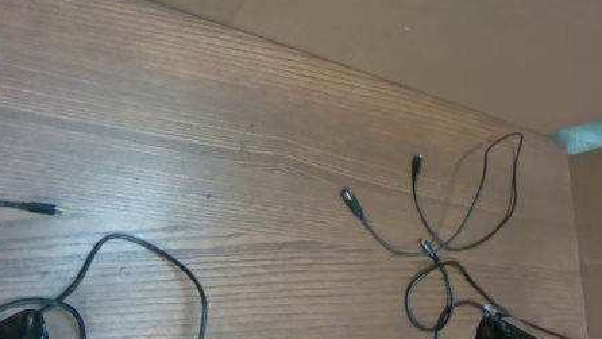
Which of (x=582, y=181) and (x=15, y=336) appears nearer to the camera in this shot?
(x=15, y=336)

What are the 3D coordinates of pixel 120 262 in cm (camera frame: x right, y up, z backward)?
(-18.2, -9.4, -42.7)

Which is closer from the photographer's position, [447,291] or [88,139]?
[88,139]

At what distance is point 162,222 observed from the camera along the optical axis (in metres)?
0.459

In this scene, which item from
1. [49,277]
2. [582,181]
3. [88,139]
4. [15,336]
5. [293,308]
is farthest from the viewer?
[582,181]

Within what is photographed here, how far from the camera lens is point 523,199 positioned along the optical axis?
0.809 meters

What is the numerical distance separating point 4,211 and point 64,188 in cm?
5.5

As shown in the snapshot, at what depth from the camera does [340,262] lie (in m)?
0.570

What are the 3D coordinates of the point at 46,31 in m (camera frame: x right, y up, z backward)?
(-0.263, 0.143, -0.436)

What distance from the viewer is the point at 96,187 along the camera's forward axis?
430 mm

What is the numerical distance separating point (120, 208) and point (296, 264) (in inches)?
8.54

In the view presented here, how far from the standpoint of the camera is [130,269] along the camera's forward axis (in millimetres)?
431

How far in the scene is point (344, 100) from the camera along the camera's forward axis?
63.3cm

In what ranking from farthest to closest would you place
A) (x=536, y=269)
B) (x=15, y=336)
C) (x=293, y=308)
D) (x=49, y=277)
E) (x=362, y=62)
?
(x=536, y=269) → (x=362, y=62) → (x=293, y=308) → (x=49, y=277) → (x=15, y=336)

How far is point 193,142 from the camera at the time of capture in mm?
498

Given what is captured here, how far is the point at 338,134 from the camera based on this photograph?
61.4 centimetres

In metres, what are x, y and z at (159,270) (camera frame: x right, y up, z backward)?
(-0.148, -0.106, -0.446)

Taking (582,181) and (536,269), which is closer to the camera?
(536,269)

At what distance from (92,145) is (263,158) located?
19.9 centimetres

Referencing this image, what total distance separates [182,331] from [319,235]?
20.4 centimetres

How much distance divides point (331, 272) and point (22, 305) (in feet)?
1.130

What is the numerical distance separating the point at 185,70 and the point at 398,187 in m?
0.342

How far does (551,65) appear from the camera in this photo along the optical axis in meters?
0.639
